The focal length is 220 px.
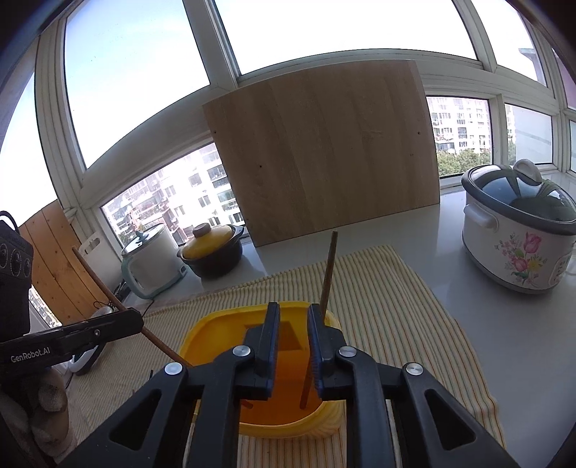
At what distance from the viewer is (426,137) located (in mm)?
445

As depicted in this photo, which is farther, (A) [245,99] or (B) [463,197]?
(B) [463,197]

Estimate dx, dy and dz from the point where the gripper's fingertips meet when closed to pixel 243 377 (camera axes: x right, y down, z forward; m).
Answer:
(-0.017, 0.008, -0.062)

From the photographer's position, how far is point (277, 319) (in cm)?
10.4

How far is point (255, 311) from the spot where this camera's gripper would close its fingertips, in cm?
8.7

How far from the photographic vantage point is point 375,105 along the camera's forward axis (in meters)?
0.42

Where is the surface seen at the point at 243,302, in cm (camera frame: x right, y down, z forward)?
(-9.2, 10.4, 42.2)

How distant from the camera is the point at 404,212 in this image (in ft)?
1.77

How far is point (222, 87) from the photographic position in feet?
1.40

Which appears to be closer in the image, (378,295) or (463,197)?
(378,295)

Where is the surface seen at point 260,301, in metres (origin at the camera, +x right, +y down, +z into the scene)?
(-0.057, 0.099, 0.412)

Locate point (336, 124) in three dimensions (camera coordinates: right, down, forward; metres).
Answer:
(0.109, -0.290, 0.449)

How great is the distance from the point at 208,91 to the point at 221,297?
50.6 centimetres

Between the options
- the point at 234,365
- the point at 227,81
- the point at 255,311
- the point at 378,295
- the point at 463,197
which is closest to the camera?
the point at 234,365

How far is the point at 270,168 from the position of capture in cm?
50.6

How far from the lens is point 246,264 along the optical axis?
550mm

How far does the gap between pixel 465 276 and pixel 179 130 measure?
727 millimetres

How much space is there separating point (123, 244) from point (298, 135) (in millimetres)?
801

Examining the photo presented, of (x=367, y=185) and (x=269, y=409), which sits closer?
(x=269, y=409)

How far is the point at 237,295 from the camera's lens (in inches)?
17.53

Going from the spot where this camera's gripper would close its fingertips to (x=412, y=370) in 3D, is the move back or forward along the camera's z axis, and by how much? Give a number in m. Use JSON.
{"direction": "back", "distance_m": 0.066}

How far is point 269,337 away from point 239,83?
1.987ft

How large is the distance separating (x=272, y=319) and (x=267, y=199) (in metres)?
0.47

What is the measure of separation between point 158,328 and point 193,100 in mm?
566

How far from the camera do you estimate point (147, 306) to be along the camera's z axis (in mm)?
511

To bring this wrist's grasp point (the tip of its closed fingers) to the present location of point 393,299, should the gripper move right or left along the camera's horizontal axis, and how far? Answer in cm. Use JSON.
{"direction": "right", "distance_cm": 16.4}

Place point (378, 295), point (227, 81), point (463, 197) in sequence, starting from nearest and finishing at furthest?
point (378, 295) → point (227, 81) → point (463, 197)
